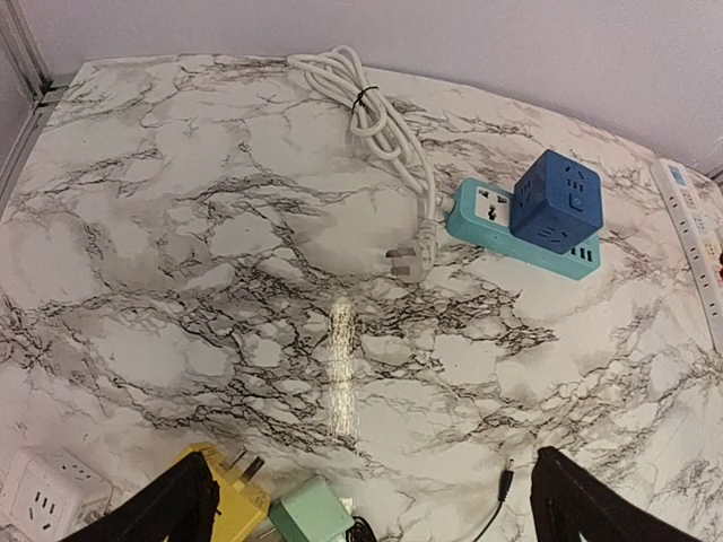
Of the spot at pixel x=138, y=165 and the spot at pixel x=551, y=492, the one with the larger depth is the spot at pixel x=138, y=165.
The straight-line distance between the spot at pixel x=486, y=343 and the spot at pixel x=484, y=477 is 11.0 cm.
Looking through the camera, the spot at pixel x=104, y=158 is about 29.8 cm away.
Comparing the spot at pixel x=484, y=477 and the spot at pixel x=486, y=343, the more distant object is the spot at pixel x=486, y=343.
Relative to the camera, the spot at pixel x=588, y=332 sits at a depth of 33.2 cm.
